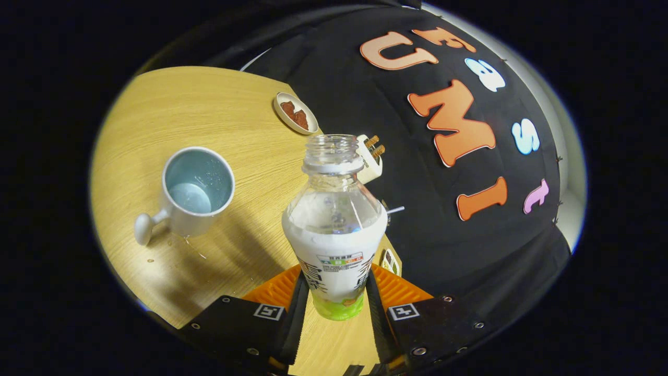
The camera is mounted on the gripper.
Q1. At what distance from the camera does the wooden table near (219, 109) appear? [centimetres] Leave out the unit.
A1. 27.5

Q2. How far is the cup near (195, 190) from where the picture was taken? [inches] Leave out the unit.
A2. 6.9

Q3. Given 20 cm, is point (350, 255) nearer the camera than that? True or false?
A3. True

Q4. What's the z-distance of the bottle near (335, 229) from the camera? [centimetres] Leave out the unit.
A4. 7.9

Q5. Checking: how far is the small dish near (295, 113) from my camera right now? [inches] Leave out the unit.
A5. 21.8

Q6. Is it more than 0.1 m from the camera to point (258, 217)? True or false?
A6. True

